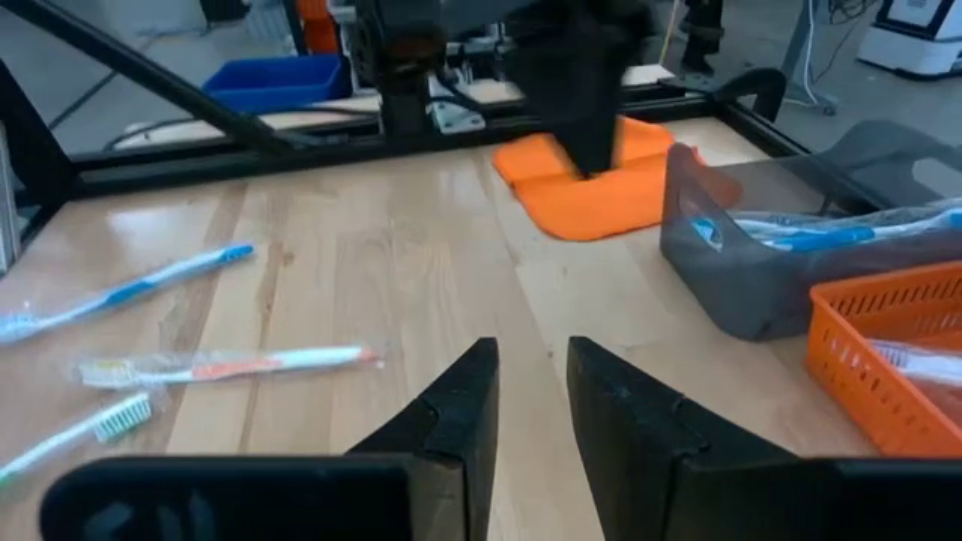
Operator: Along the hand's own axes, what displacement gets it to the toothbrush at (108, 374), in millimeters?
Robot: The hand-frame displacement from the fingertips to the toothbrush at (108, 374) is 253mm left, 115mm down and 171mm forward.
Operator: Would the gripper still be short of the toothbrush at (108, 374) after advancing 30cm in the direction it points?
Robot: No.
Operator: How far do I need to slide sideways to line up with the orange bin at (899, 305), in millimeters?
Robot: For the fingers to line up with the orange bin at (899, 305), the hand should shift 240mm right.
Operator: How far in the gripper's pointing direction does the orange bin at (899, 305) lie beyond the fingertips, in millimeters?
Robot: Only counting the approach direction, the orange bin at (899, 305) is forward of the fingertip plane by 169mm.
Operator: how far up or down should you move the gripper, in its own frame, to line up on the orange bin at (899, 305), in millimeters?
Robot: In the gripper's own frame, the vertical correction needed to align with the orange bin at (899, 305) is 65mm down.
